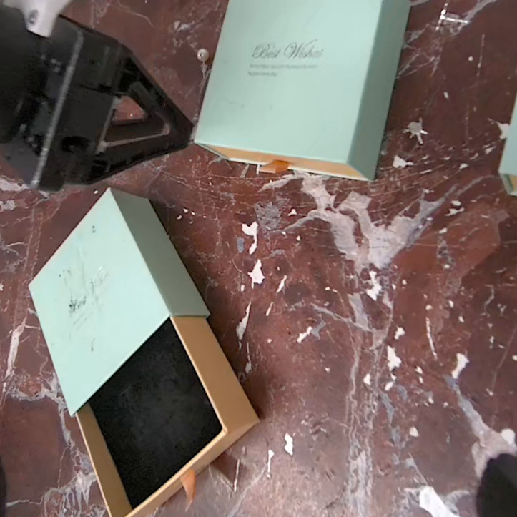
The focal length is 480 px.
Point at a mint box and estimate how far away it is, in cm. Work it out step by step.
Location: (159, 405)
Opposite edges: (73, 228), (186, 473)
Apparent span = sqrt((186 - 73)**2 + (473 - 228)**2) = 270 px
Real span ~ 14.9 cm
Depth = focal length * real span / apparent span = 480 * 14.9 / 270 = 26.5 cm
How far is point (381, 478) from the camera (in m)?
0.216
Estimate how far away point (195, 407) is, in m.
0.253
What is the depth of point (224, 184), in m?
0.294
